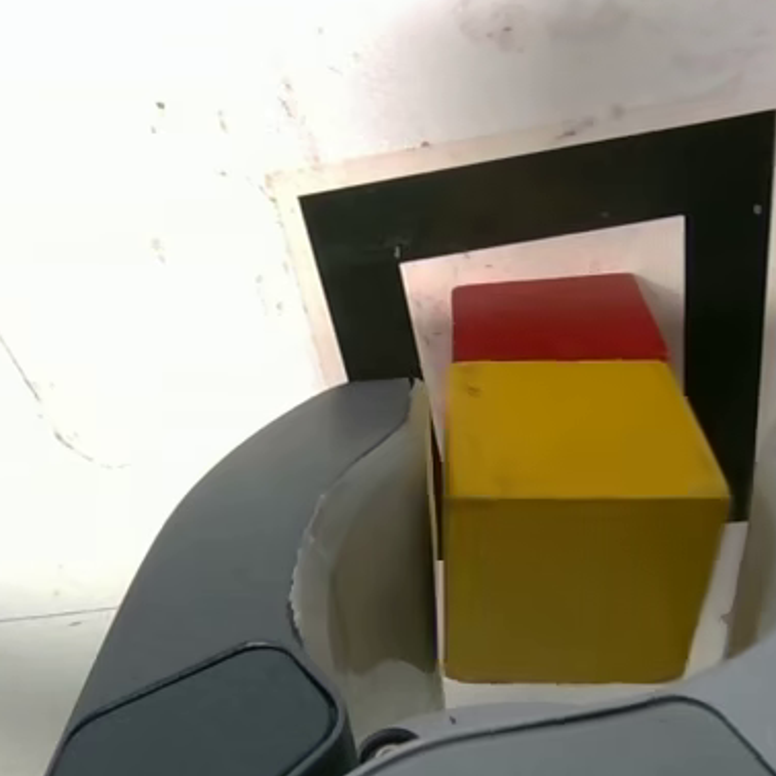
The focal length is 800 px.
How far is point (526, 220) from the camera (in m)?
0.170
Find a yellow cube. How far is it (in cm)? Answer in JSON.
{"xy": [586, 501], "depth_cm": 11.1}
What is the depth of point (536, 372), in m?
0.139
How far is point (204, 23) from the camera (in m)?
0.149
